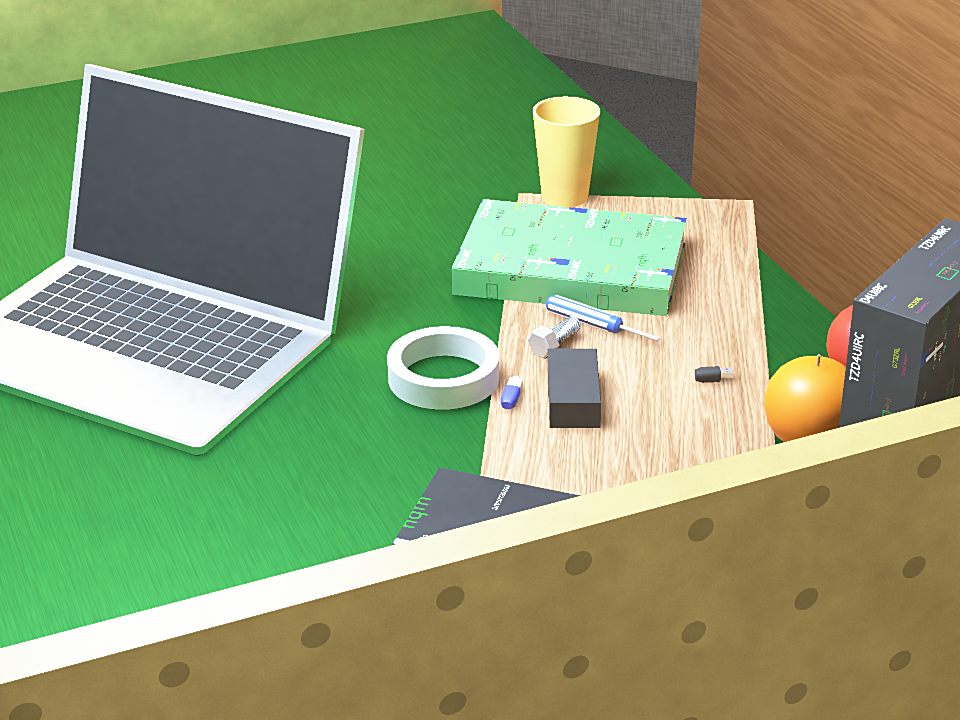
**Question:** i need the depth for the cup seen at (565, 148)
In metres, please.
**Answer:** 1.90

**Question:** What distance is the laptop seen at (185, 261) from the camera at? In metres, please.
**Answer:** 1.79

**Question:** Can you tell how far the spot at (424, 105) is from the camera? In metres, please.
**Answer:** 2.17

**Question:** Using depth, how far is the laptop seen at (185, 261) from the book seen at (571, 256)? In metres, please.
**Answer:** 0.37

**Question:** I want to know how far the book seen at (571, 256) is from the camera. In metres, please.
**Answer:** 1.80

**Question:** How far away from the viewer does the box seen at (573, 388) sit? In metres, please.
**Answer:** 1.61

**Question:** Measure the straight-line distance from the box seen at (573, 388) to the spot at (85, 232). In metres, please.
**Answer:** 0.54

